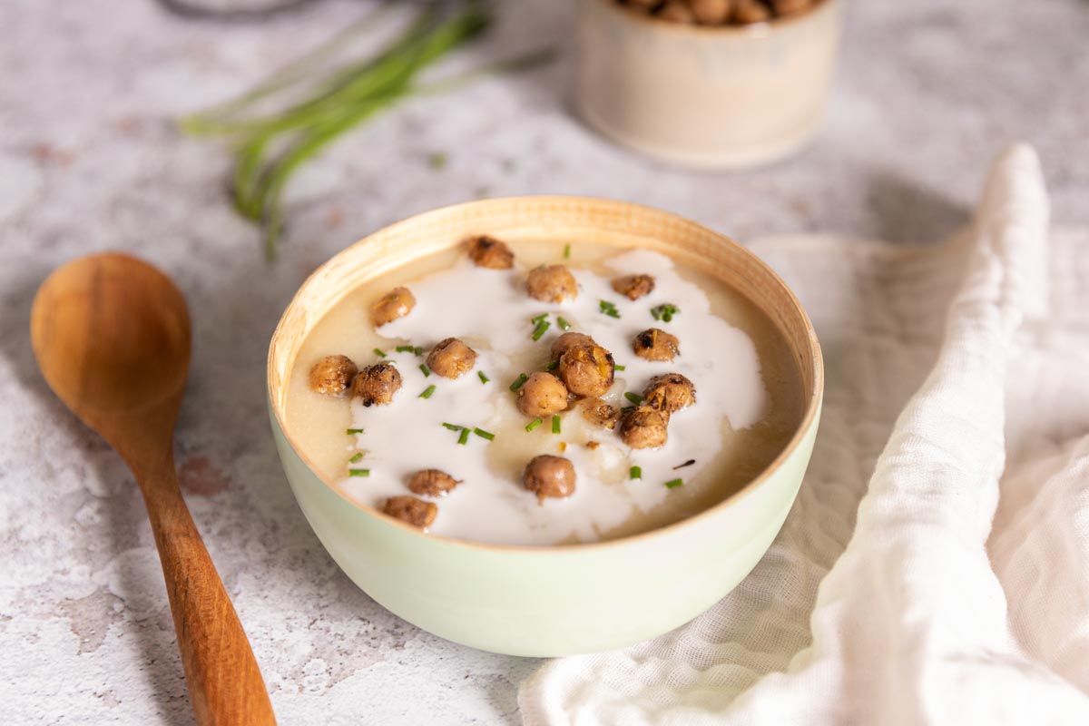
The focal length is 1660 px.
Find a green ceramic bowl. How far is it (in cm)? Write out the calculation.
Location: (577, 572)
Opposite edges: (268, 367), (773, 536)
Apparent span = √((773 − 268)² + (536 − 367)²) = 533 px
Real span ≈ 12.1 cm
Depth = focal length × real span / apparent span = 1660 × 12.1 / 533 = 37.7 cm
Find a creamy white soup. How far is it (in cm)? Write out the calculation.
Location: (499, 393)
Opposite edges: (289, 402), (799, 388)
Apparent span = √((799 − 289)² + (402 − 388)²) = 510 px
Real span ≈ 12.5 cm
Depth = focal length × real span / apparent span = 1660 × 12.5 / 510 = 40.7 cm
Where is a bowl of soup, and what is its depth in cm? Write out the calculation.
Location: (546, 419)
Opposite edges: (272, 415), (817, 419)
Apparent span = √((817 − 272)² + (419 − 415)²) = 545 px
Real span ≈ 13.2 cm
Depth = focal length × real span / apparent span = 1660 × 13.2 / 545 = 40.2 cm
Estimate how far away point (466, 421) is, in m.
0.402
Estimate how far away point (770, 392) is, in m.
0.413
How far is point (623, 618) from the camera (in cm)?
37.4
